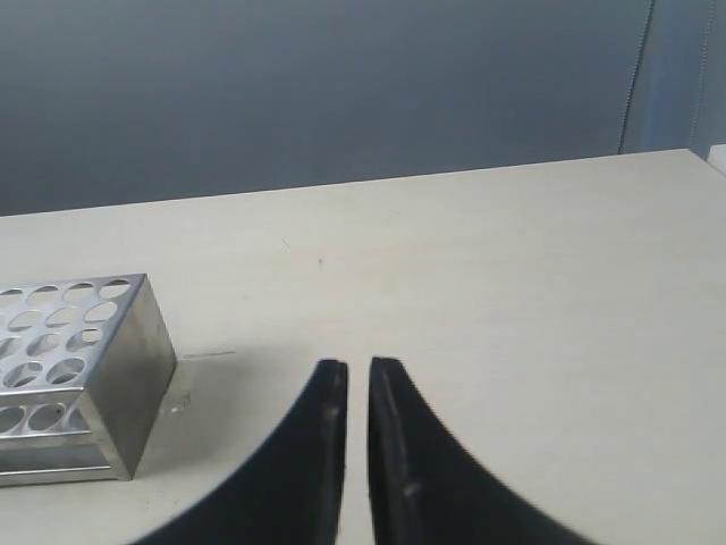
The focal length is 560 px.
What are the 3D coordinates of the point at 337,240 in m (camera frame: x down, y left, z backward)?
(-0.011, 0.026, -0.594)

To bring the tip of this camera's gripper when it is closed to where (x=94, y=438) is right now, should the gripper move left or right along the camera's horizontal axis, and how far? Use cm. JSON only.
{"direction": "left", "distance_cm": 16.1}

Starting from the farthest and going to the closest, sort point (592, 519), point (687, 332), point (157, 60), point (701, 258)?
point (157, 60) > point (701, 258) > point (687, 332) > point (592, 519)

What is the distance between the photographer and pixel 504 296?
19.06 inches

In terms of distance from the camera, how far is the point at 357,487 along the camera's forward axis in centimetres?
34.5

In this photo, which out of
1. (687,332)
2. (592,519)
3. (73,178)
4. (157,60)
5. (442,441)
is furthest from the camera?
(73,178)

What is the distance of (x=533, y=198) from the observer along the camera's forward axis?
0.625 meters

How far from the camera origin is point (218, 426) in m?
0.397

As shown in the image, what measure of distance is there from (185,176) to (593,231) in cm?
67.7

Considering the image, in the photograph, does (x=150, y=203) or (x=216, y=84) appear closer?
(x=150, y=203)

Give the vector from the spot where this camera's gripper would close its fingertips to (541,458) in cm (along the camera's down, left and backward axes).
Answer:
(9.6, -11.2, -22.8)

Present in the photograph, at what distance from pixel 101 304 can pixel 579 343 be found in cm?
34.9

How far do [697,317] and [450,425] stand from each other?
219mm

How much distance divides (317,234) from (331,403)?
519 millimetres

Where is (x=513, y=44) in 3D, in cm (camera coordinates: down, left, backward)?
(-30.7, -22.7, -84.2)

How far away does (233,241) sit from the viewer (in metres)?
0.617

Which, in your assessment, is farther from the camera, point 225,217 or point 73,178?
point 73,178

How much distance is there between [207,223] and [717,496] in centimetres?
54.1

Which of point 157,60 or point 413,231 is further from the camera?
point 157,60

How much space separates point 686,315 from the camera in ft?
1.446

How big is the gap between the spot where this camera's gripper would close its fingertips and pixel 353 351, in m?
0.331

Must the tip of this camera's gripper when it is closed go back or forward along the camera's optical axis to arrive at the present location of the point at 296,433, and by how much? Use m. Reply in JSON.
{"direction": "back", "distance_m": 0.035}

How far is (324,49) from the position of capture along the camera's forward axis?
84.4cm

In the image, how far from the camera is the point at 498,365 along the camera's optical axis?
0.418m

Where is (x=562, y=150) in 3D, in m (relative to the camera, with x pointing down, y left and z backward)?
(-0.166, -0.334, -0.936)

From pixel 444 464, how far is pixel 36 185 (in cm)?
106.6

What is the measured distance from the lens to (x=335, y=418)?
0.295ft
